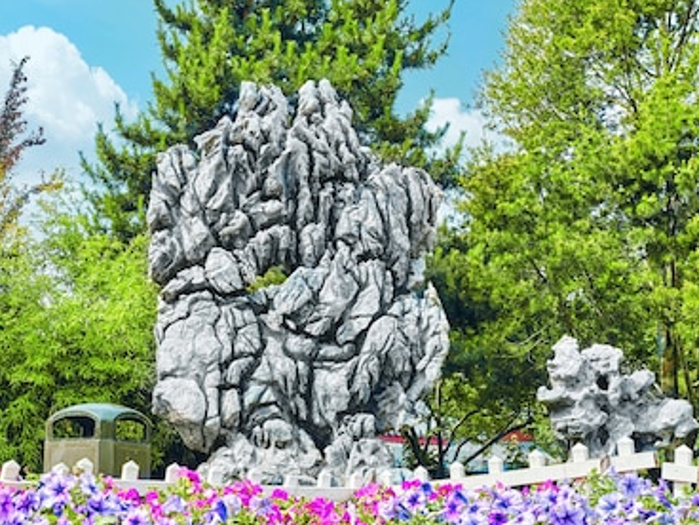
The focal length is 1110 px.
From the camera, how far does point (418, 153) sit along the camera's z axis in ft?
66.5

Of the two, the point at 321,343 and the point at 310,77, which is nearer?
the point at 321,343

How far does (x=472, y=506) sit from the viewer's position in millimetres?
5085

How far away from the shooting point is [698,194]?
17980 mm

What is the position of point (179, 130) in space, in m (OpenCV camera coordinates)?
(-3.19, -2.48, 20.56)

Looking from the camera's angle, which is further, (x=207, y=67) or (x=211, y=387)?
(x=207, y=67)

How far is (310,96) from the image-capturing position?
15.7 meters

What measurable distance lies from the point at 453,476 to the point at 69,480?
6659 mm

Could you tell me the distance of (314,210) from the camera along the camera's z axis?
14.9 m

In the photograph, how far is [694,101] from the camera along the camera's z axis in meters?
19.3

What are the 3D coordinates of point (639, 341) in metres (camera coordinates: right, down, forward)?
(4.62, 1.26, 18.10)

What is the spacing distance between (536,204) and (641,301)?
222 cm

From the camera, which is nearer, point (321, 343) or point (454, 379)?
point (321, 343)

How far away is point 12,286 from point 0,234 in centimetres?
448

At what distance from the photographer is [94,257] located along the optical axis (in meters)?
19.2

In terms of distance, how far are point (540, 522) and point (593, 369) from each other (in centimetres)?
763

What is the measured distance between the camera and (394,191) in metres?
15.4

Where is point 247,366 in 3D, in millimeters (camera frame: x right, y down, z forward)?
(-1275, 1298, 13834)

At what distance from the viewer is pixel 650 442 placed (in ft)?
41.9

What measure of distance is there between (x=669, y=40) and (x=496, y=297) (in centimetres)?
585

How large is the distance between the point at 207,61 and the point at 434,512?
616 inches
